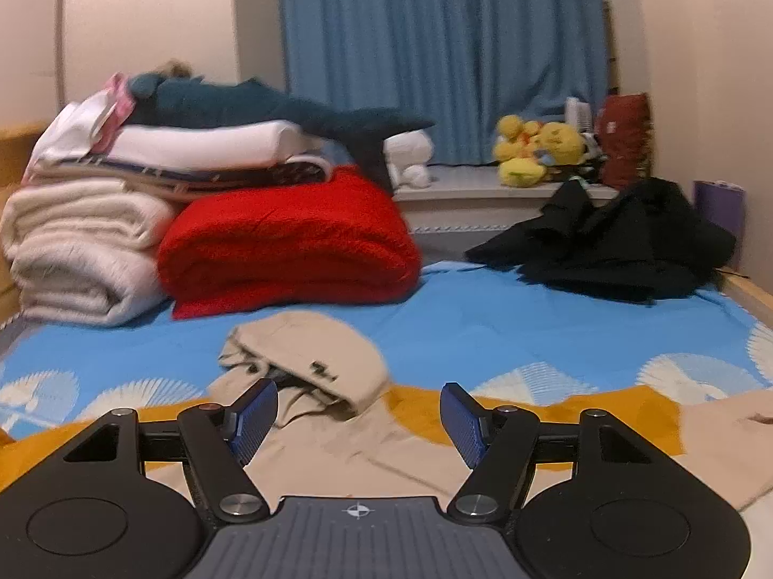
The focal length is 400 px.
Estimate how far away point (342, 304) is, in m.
0.885
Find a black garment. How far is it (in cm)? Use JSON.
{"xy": [646, 246], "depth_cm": 75.1}
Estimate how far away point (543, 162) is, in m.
1.292
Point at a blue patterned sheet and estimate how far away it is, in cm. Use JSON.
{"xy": [477, 328], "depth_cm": 73.1}
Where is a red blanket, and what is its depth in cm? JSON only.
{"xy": [334, 241], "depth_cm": 79.9}
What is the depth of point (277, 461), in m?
0.461
